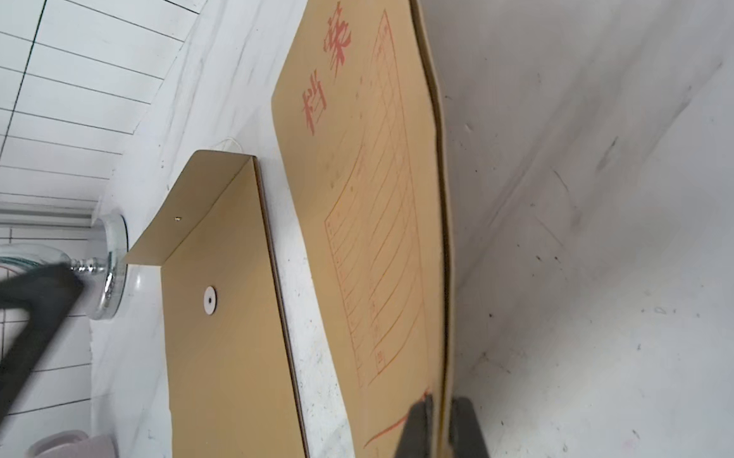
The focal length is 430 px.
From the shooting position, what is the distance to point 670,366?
150 millimetres

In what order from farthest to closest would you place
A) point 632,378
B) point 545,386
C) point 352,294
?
point 352,294, point 545,386, point 632,378

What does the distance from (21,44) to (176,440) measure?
0.481 metres

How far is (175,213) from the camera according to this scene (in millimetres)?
477

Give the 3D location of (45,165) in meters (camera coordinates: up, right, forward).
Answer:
(0.102, -0.505, 0.784)

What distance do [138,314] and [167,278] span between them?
0.400 feet

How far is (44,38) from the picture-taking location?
0.581m

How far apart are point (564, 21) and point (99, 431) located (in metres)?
0.807

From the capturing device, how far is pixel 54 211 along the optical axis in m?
0.897

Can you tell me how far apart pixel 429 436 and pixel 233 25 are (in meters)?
0.502

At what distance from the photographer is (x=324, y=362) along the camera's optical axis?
321 millimetres

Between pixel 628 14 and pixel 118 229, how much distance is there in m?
0.744

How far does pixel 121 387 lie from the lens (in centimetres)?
67.0

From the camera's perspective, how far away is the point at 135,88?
67.6 centimetres

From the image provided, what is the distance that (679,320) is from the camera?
14.8cm

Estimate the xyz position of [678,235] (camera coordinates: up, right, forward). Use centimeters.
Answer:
(-0.3, 12.2, 14.8)

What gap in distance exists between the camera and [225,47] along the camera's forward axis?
1.638 ft

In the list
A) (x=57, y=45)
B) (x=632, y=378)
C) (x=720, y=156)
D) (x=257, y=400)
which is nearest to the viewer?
(x=720, y=156)

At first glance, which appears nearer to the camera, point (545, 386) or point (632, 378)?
point (632, 378)

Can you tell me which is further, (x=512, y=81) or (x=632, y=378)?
(x=512, y=81)

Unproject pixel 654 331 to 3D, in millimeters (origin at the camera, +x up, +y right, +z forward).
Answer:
(-38, 114, 155)

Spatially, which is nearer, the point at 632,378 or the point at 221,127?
the point at 632,378

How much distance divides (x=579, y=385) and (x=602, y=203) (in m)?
0.074
